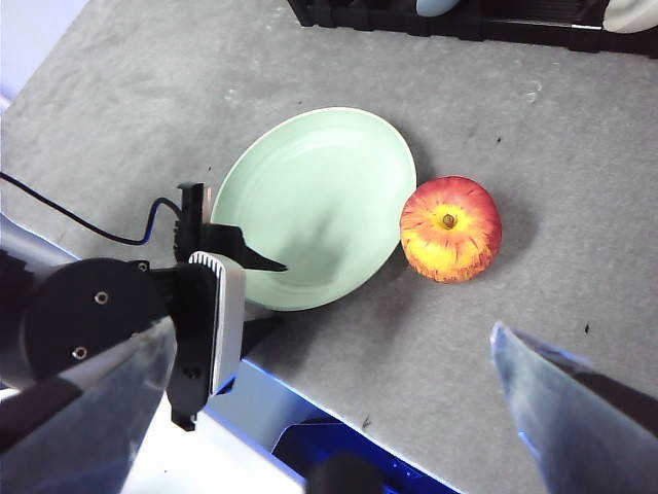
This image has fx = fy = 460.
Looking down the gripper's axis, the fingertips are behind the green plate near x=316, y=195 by 0.309 metres.
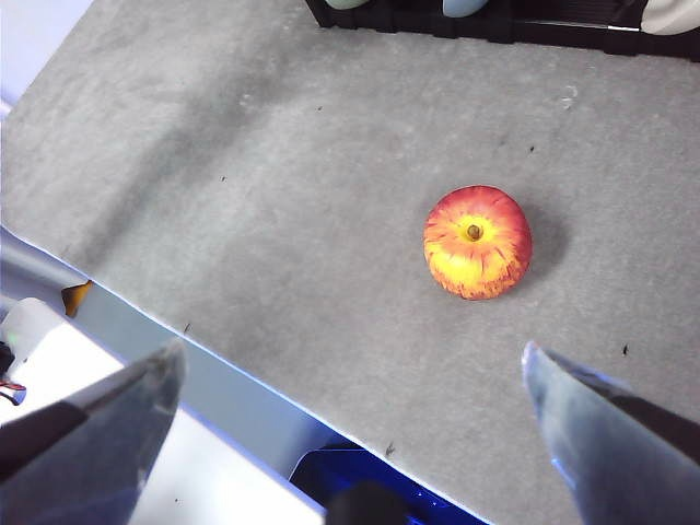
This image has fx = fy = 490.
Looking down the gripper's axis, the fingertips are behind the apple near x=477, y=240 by 0.172 metres.
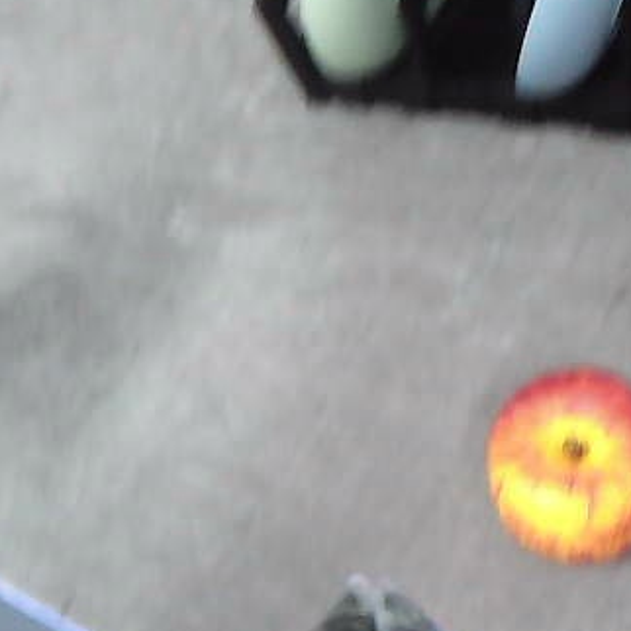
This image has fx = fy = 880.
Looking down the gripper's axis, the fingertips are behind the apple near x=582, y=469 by 0.175 metres.
